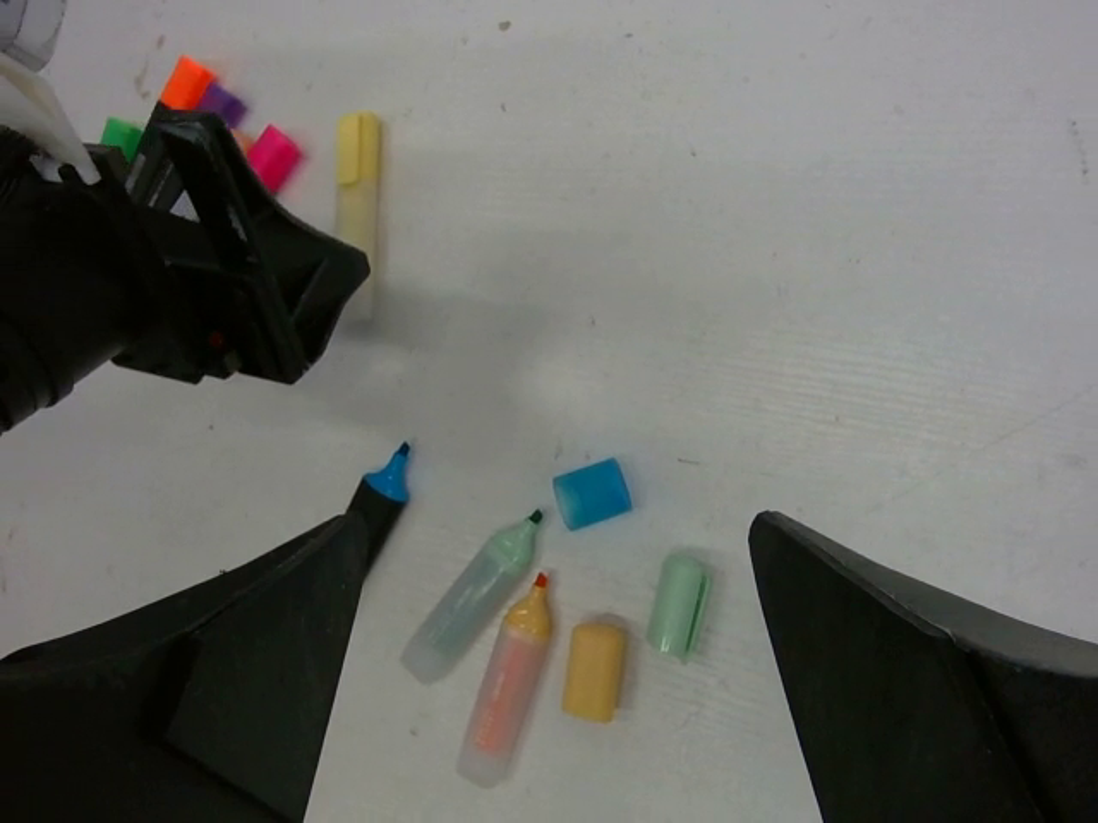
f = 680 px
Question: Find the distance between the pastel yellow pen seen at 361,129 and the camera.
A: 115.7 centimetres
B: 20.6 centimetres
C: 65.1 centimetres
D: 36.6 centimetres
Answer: D

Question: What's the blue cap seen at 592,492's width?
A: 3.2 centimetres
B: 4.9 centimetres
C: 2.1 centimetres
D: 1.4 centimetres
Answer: A

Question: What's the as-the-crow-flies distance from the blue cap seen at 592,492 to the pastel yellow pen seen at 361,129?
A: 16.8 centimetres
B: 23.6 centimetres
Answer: B

